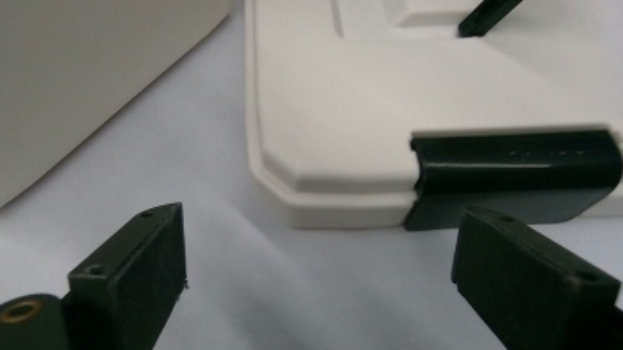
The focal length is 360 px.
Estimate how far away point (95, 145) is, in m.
0.153
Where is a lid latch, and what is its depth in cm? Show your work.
Location: (513, 175)
Edge pixels: (417, 181), (620, 176)
Span in pixels = sqrt((620 - 417)^2 + (181 - 176)^2) = 203 px
Physical span: about 6.7 cm
Distance = focal length * physical span / span in pixels = 360 * 6.7 / 203 = 11.9 cm
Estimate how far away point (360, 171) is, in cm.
11.2
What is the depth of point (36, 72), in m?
0.117
